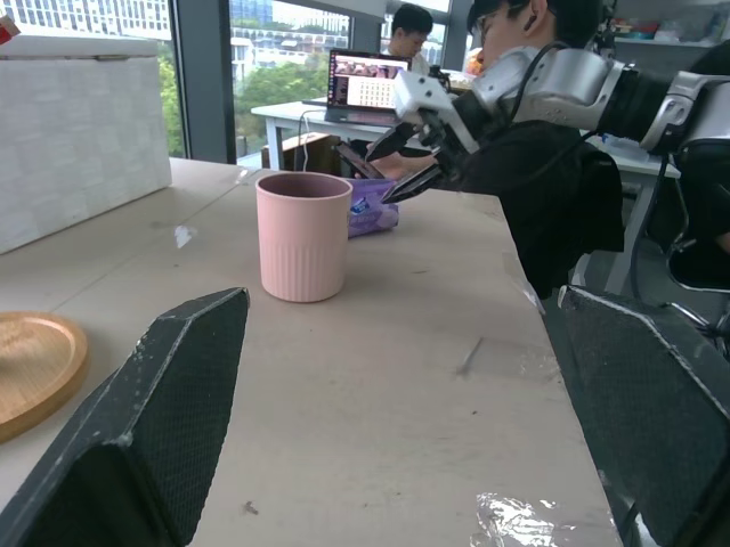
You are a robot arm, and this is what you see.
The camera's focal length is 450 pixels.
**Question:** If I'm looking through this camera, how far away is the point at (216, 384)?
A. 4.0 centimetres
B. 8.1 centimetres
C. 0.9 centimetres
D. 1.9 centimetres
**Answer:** B

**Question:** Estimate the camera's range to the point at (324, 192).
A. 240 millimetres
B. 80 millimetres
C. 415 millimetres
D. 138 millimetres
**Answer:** C

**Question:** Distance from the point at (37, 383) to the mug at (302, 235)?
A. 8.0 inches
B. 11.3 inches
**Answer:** A

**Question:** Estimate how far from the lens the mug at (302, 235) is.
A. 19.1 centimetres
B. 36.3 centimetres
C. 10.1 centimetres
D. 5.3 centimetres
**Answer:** B

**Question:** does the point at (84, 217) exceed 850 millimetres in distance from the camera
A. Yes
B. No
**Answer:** B

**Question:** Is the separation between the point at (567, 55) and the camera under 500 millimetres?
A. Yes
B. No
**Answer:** A

